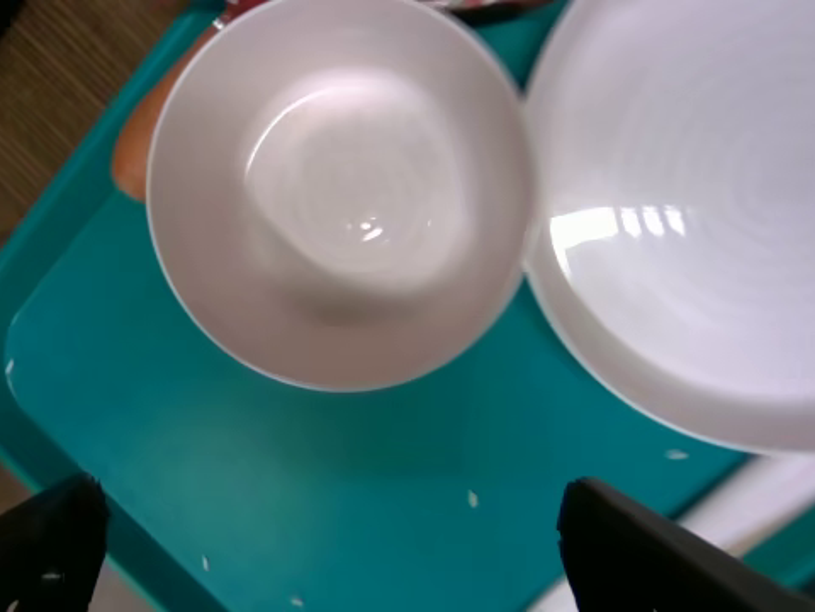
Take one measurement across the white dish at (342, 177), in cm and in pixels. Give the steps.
Real size: about 11.5 cm
Edge pixels: (148, 195), (533, 195)
Size in pixels = 533 - 148 = 385 px
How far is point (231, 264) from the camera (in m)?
0.183
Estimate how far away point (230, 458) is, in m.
0.232
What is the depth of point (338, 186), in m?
0.203
